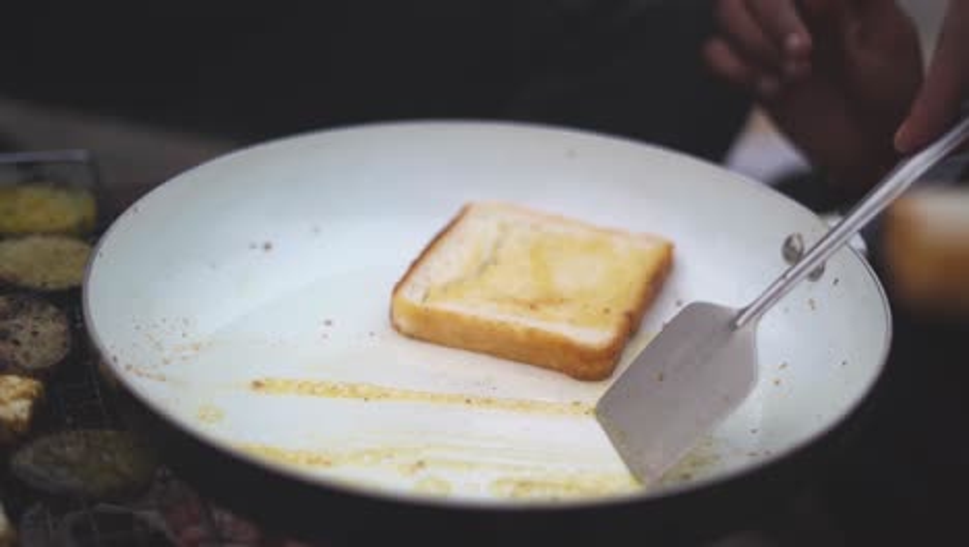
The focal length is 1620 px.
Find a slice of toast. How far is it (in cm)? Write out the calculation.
Pixel: (533, 289)
Edge pixels: (396, 286), (659, 289)
Span in pixels = sqrt((659 - 396)**2 + (289 - 286)**2) = 263 px
Real span ~ 11.8 cm
Depth = focal length * real span / span in pixels = 1620 * 11.8 / 263 = 72.7 cm
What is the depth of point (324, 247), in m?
0.768
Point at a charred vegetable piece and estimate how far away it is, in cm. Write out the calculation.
Pixel: (85, 465)
Edge pixels: (11, 463), (156, 465)
Span in pixels = sqrt((156 - 11)**2 + (465 - 463)**2) = 145 px
Real span ~ 5.5 cm
Depth = focal length * real span / span in pixels = 1620 * 5.5 / 145 = 61.4 cm
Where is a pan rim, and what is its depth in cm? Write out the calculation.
Pixel: (473, 504)
Edge pixels: (81, 305), (883, 373)
Span in pixels = sqrt((883 - 81)**2 + (373 - 305)**2) = 805 px
Real span ~ 26.4 cm
Depth = focal length * real span / span in pixels = 1620 * 26.4 / 805 = 53.1 cm
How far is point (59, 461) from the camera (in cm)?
61.1
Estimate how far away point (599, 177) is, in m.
0.801
